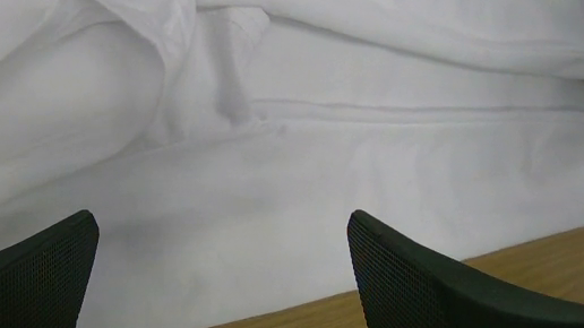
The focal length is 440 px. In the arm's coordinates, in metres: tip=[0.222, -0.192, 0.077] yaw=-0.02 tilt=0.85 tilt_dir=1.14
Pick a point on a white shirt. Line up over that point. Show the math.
White shirt: pixel (326, 60)
Spot straight below the gripper: (166, 191)
Gap right in the image ≈ 0.087 m
Gap up in the image ≈ 0.065 m
Image right, in the arm's axes = (cos(yaw), sin(yaw)) = (cos(-0.02), sin(-0.02)) = (1.000, -0.020)
Image up, in the arm's axes = (-sin(yaw), cos(yaw)) = (0.020, 1.000)
Move = gap right × image right + gap up × image up = 0.087 × (1.000, -0.020) + 0.065 × (0.020, 1.000) = (0.088, 0.063) m
New position = tip + move = (0.222, -0.192) + (0.088, 0.063) = (0.310, -0.129) m
Length of the move = √(0.088² + 0.063²) = 0.108 m
Lined up already (within 0.02 m)? 0.108 ≥ 0.02, so no
